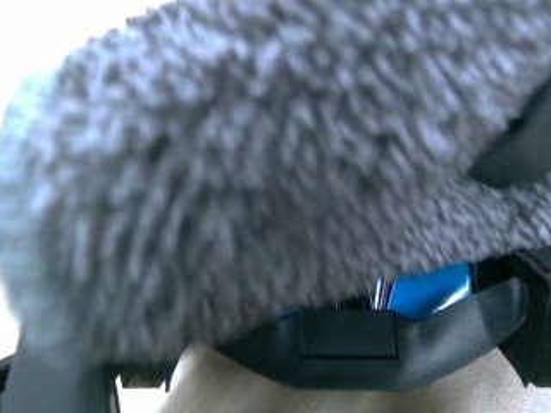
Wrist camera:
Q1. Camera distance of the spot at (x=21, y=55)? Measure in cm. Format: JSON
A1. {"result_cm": 16.1}

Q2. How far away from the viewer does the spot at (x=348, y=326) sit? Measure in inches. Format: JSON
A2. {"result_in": 2.7}

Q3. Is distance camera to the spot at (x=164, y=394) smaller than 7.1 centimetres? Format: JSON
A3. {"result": false}

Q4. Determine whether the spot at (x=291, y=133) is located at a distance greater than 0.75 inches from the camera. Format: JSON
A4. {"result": true}

